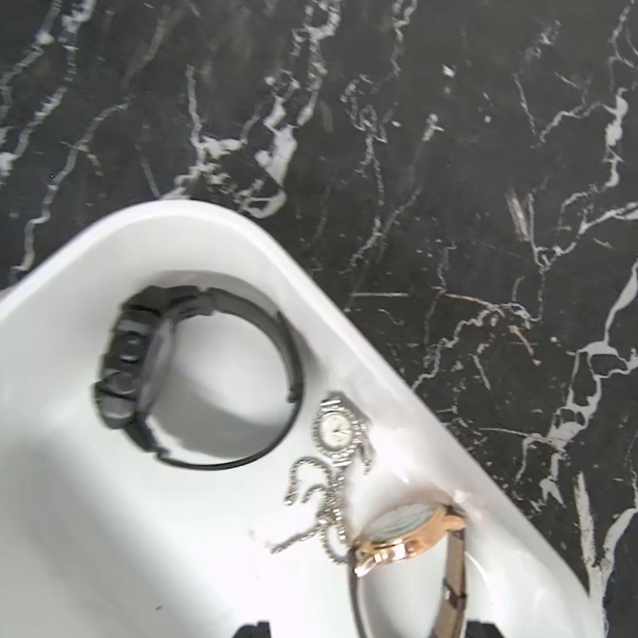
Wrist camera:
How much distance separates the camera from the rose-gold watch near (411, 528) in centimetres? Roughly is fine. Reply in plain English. 20 cm from the camera.
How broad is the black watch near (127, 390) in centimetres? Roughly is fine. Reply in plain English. Just about 8 cm.
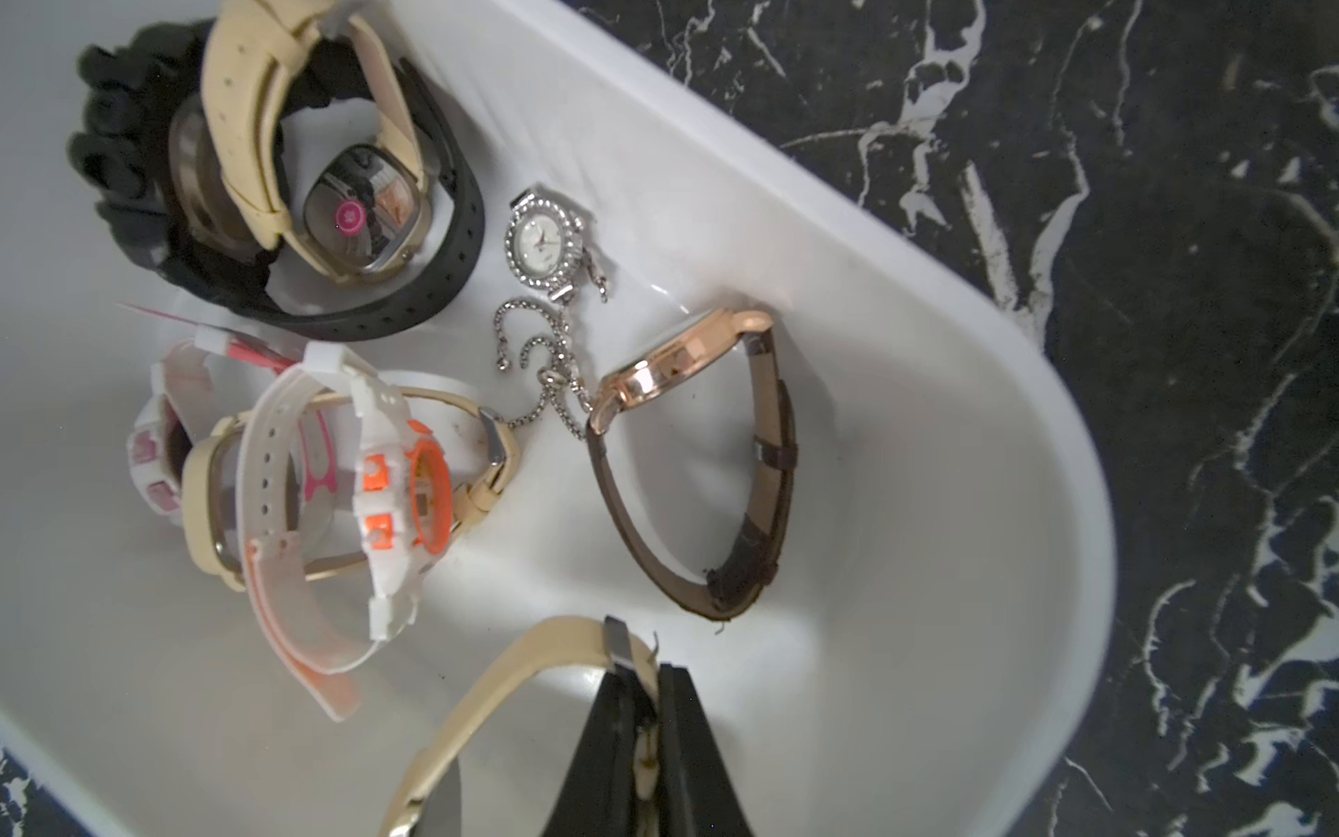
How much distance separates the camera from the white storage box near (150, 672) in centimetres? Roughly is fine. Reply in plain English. 11 cm from the camera.
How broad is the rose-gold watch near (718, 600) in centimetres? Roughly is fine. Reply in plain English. Just about 5 cm.
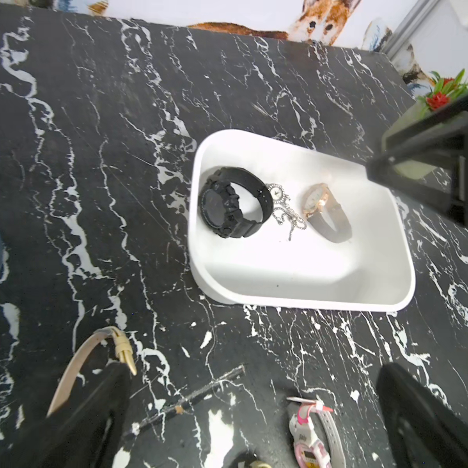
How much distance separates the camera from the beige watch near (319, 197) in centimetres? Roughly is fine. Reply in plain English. 32 cm from the camera.
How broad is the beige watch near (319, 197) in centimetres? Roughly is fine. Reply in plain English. Just about 4 cm.
